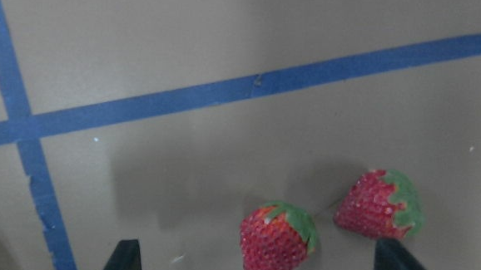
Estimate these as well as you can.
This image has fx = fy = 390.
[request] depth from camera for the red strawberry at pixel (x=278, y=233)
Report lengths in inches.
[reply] roughly 7 inches
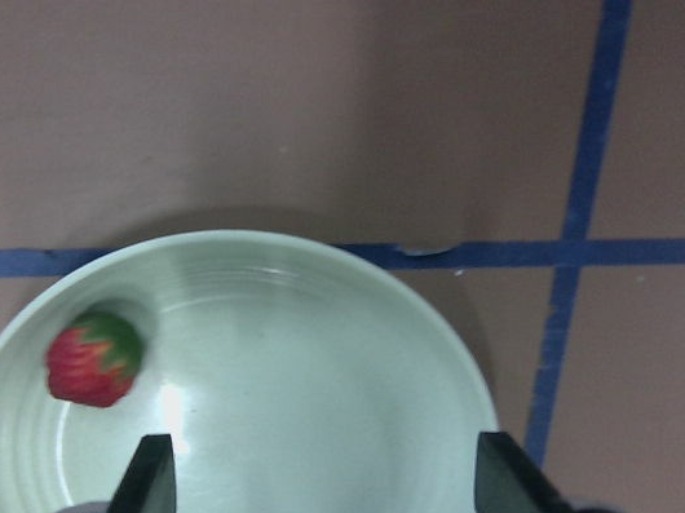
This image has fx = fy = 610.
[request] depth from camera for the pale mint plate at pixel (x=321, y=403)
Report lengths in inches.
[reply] roughly 9 inches
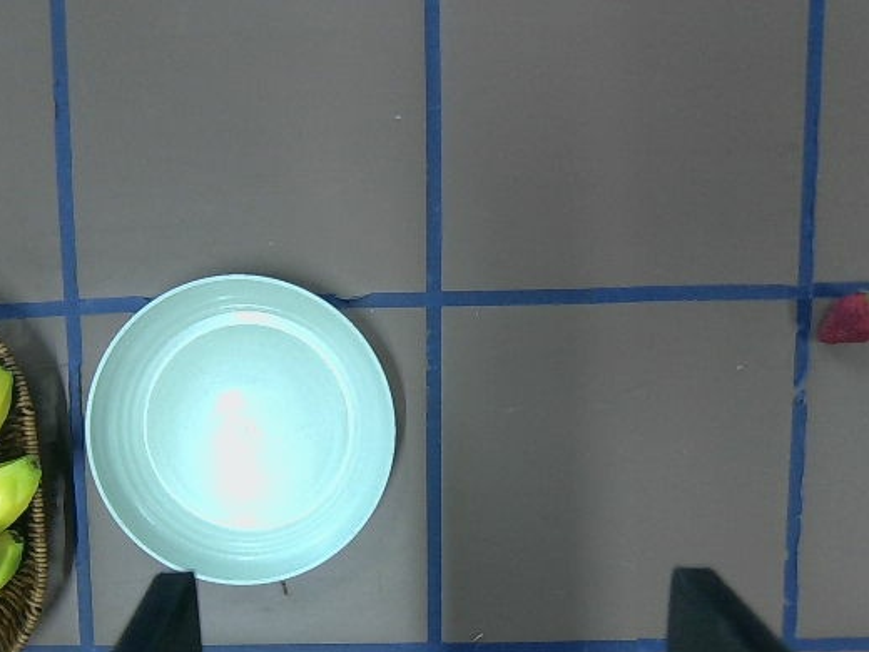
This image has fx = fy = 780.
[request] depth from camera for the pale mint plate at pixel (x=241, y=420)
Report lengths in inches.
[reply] roughly 20 inches
